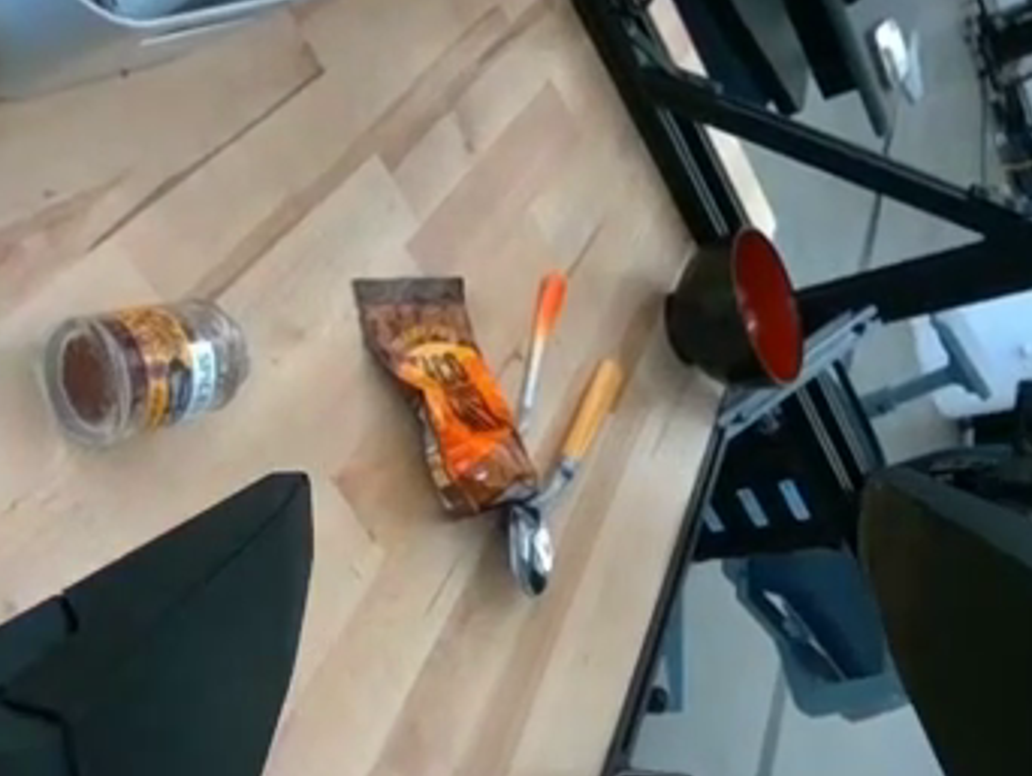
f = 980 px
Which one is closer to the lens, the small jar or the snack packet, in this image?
small jar

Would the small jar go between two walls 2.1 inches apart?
Yes

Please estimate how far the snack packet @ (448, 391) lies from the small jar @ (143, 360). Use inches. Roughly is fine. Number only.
7

